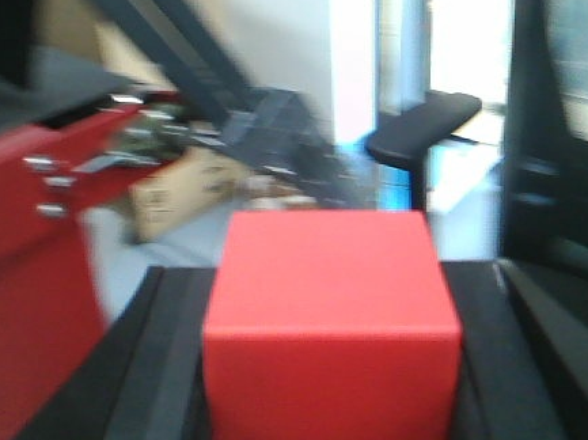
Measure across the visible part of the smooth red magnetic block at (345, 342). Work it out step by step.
True span ≈ 3.3 cm
Endpoints: (204, 342), (461, 342)
Span in pixels = 461 - 204 = 257 px
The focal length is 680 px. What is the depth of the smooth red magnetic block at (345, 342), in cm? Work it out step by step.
Distance = focal length · true span / span in pixels = 680 · 3.3 / 257 = 8.7 cm
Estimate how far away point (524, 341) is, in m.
0.092
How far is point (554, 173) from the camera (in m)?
1.014
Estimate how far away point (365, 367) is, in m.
0.085
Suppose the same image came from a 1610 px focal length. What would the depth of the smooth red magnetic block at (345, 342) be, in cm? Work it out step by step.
Distance = focal length · true span / span in pixels = 1610 · 3.3 / 257 = 20.7 cm
